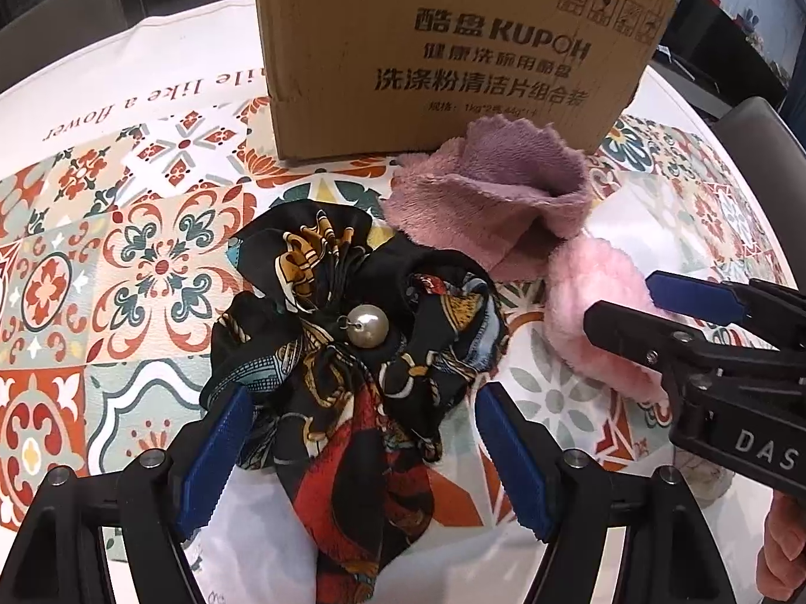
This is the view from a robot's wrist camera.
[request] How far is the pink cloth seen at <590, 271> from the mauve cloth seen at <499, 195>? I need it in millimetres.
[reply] around 56mm
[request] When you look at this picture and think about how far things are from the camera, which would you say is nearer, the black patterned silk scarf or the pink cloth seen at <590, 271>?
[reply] the black patterned silk scarf
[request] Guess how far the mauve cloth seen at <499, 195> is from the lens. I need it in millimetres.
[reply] around 122mm
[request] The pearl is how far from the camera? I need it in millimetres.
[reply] around 129mm
